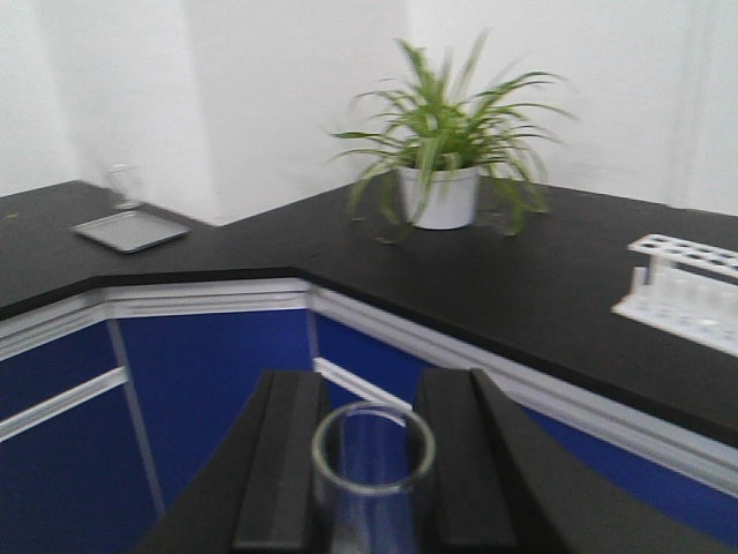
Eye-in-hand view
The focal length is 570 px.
[request] Is pixel (x=332, y=105) nearer to the camera than pixel (x=419, y=297), or the other way round?
1: pixel (x=332, y=105)
2: pixel (x=419, y=297)
[reply] 2
[request] ok so pixel (x=712, y=111) and pixel (x=676, y=462), which one is further away from the camera in this shot
1: pixel (x=712, y=111)
2: pixel (x=676, y=462)
[reply] 1
[request] Estimate the distance from the camera to pixel (x=51, y=465).
1: 188.9 centimetres
2: 60.4 centimetres
3: 334.0 centimetres
4: 106.8 centimetres
[reply] 4
[request] From where this photo was taken, how far away is pixel (x=341, y=44)?
1: 291.4 centimetres
2: 138.2 centimetres
[reply] 2
[request] Give the 3D distance separating pixel (x=51, y=465) and pixel (x=419, y=297).
1: 156.2 centimetres
2: 76.7 centimetres
3: 318.3 centimetres
[reply] 2
[request] If I'm looking through this camera, how far away is pixel (x=245, y=191)?
1: 390.0 centimetres
2: 71.8 centimetres
3: 126.3 centimetres
4: 221.9 centimetres
[reply] 3
[request] Work out how far pixel (x=245, y=191) is from pixel (x=341, y=44).
1: 25.7 centimetres
2: 15.0 centimetres
3: 44.0 centimetres
4: 75.4 centimetres
[reply] 3
